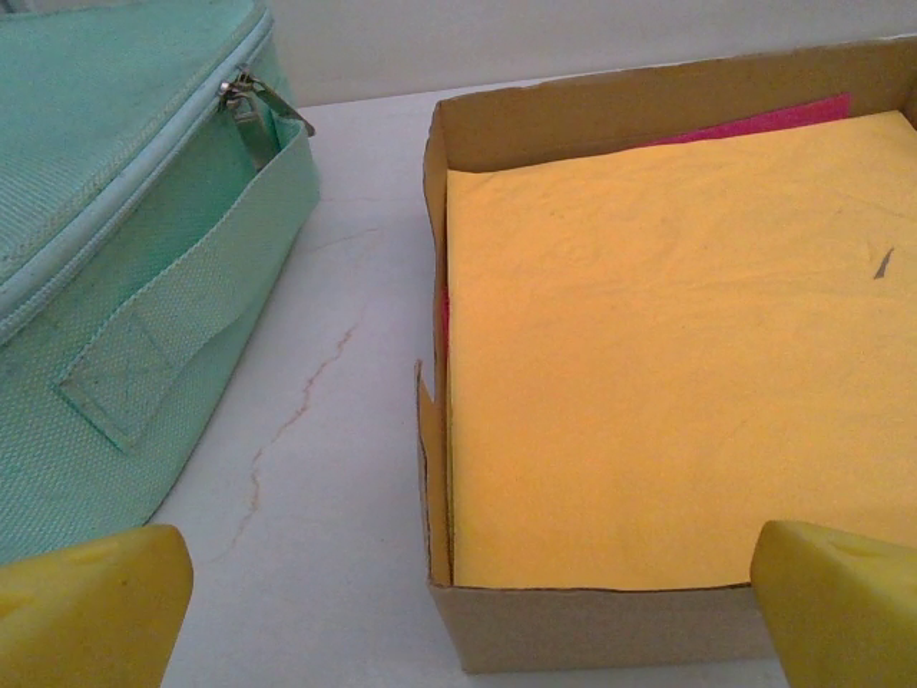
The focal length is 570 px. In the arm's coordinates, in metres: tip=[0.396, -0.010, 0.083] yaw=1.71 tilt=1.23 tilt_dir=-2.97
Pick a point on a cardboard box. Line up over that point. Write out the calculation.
Cardboard box: at (606, 113)
Spot straight below the gripper: (477, 593)
Error right in the picture ≈ 0.062 m
Error up in the picture ≈ 0.202 m
Picture right, in the arm's axes = (cos(yaw), sin(yaw)) = (cos(1.71), sin(1.71)) = (-0.139, 0.990)
Picture up, in the arm's axes = (-sin(yaw), cos(yaw)) = (-0.990, -0.139)
Move = error right · picture right + error up · picture up = 0.062 · (-0.139, 0.990) + 0.202 · (-0.990, -0.139) = (-0.209, 0.033) m
Target = tip + move = (0.396, -0.010) + (-0.209, 0.033) = (0.187, 0.023) m
Length of the move = √((-0.209)² + 0.033²) = 0.212 m
Lined up before the move (within 0.02 m)? 0.212 ≥ 0.02, so no
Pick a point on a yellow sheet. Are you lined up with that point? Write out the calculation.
Yellow sheet: at (682, 350)
Spot straight below the gripper: (477, 593)
Error right in the picture ≈ 0.065 m
Error up in the picture ≈ 0.083 m
Picture right, in the arm's axes = (cos(yaw), sin(yaw)) = (cos(1.71), sin(1.71)) = (-0.139, 0.990)
Picture up, in the arm's axes = (-sin(yaw), cos(yaw)) = (-0.990, -0.139)
Move = error right · picture right + error up · picture up = 0.065 · (-0.139, 0.990) + 0.083 · (-0.990, -0.139) = (-0.091, 0.053) m
Target = tip + move = (0.396, -0.010) + (-0.091, 0.053) = (0.305, 0.043) m
Length of the move = √((-0.091)² + 0.053²) = 0.105 m
Lined up (within 0.02 m)? 0.105 ≥ 0.02, so no
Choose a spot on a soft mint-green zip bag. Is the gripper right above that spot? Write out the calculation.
Soft mint-green zip bag: at (161, 185)
Spot straight below the gripper: (477, 593)
Error right in the picture ≈ -0.095 m
Error up in the picture ≈ 0.119 m
Picture right, in the arm's axes = (cos(yaw), sin(yaw)) = (cos(1.71), sin(1.71)) = (-0.139, 0.990)
Picture up, in the arm's axes = (-sin(yaw), cos(yaw)) = (-0.990, -0.139)
Move = error right · picture right + error up · picture up = -0.095 · (-0.139, 0.990) + 0.119 · (-0.990, -0.139) = (-0.105, -0.111) m
Target = tip + move = (0.396, -0.010) + (-0.105, -0.111) = (0.291, -0.121) m
Length of the move = √((-0.105)² + (-0.111)²) = 0.153 m
Lined up (within 0.02 m)? 0.153 ≥ 0.02, so no
